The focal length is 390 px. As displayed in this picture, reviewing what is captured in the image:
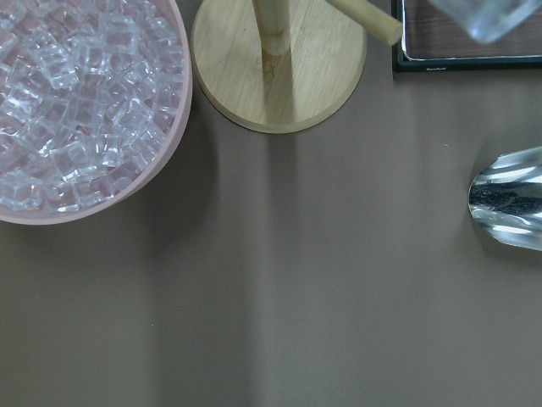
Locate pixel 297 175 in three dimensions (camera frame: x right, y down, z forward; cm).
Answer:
(2.3, -2.3, 34.6)

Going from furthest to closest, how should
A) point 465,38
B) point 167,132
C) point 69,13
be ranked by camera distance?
point 465,38 → point 69,13 → point 167,132

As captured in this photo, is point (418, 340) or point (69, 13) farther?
point (418, 340)

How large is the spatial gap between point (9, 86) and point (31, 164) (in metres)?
0.07

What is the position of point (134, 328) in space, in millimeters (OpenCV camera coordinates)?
(-123, 113, 350)

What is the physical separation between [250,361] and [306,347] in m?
0.05

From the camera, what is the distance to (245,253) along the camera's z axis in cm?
34.7

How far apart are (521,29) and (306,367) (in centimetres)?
34.5

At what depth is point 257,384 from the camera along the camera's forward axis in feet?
1.13

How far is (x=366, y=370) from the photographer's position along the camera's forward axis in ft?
1.12

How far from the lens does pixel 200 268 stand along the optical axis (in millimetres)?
349

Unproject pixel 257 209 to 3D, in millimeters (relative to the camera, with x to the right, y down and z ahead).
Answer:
(-13, 6, 347)

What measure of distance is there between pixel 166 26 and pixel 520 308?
369mm

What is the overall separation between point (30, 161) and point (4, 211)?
0.05 meters

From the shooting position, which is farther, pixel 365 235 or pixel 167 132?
pixel 365 235

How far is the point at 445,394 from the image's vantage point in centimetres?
33.7

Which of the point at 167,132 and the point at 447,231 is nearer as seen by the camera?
the point at 167,132

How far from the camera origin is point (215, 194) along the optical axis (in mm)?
349

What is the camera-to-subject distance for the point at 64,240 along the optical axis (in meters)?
0.35

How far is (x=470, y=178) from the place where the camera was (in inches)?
13.31

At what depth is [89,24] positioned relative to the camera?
299 mm

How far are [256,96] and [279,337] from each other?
0.692 feet

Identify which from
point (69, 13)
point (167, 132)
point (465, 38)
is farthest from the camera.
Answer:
point (465, 38)
